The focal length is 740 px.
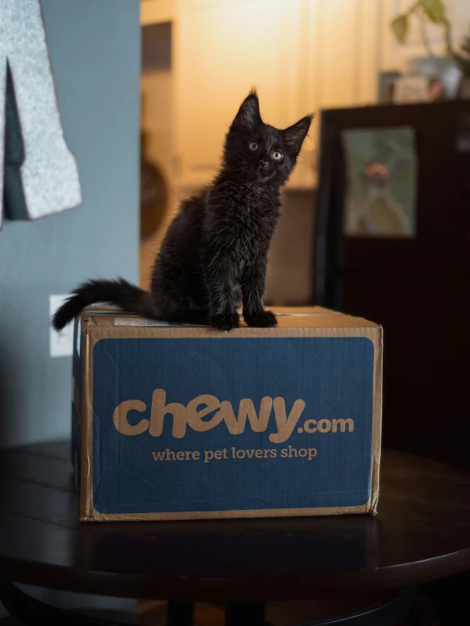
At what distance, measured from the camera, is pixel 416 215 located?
103 inches

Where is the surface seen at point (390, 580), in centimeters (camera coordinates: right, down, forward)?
(17, 30, 82)

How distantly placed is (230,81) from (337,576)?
3.55m

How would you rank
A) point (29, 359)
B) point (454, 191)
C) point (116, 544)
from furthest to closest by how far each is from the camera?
point (454, 191), point (29, 359), point (116, 544)

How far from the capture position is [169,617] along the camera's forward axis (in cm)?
128

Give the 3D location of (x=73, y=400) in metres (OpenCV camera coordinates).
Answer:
(-0.26, 0.14, 1.17)

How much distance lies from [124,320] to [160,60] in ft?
13.8

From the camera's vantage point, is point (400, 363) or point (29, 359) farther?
point (400, 363)

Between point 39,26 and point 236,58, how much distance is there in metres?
2.78

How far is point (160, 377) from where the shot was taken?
948 mm

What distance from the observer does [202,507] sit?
0.97m

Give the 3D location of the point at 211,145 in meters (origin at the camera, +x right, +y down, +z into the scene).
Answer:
(-0.13, -0.93, 4.13)

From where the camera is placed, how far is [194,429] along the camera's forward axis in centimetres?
96

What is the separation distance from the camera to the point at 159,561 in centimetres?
82

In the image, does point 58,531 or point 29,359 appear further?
point 29,359

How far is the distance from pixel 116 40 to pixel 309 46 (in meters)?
2.49

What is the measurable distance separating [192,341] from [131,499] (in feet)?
0.71

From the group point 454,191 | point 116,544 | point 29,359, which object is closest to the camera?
point 116,544

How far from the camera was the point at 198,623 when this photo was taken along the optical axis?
1.77 m

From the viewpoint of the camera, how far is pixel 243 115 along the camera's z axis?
1043 mm

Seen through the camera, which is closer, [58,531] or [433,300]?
[58,531]

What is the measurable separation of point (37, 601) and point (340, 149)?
2.09 m

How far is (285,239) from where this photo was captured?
3.89 meters
